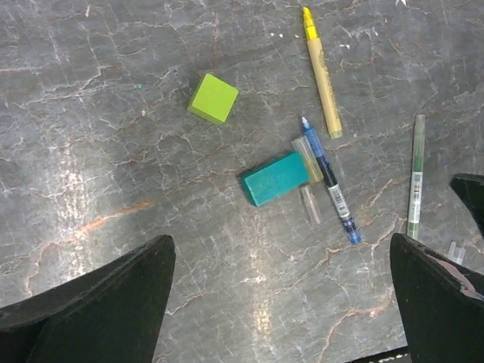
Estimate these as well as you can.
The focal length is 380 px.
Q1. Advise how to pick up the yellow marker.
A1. Grip it across the middle of its barrel.

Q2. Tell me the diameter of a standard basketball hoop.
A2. 18 inches (about 46 cm)

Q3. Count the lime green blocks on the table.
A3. There is one lime green block.

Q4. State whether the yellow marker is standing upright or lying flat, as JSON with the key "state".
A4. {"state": "lying flat"}

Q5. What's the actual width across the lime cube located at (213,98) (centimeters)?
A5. 2.6

